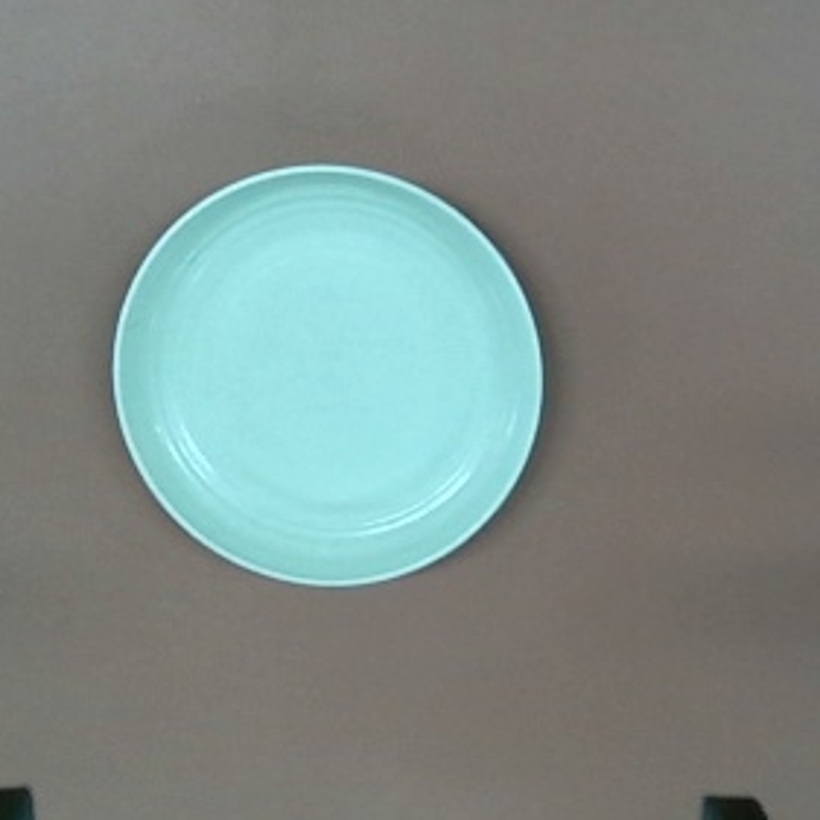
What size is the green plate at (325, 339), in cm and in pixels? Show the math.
Real span ≈ 19.9 cm
Edge pixels: (115, 376), (541, 376)
Span in the image = 541 - 115 = 426 px
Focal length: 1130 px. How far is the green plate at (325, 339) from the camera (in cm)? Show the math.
Depth = focal length · real span / span in the image = 1130 · 19.9 / 426 = 52.8 cm
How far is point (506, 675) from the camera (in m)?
0.579
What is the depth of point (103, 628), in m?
0.583
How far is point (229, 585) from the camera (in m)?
0.575
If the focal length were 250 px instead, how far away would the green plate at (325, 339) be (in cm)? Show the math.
Depth = focal length · real span / span in the image = 250 · 19.9 / 426 = 11.7 cm
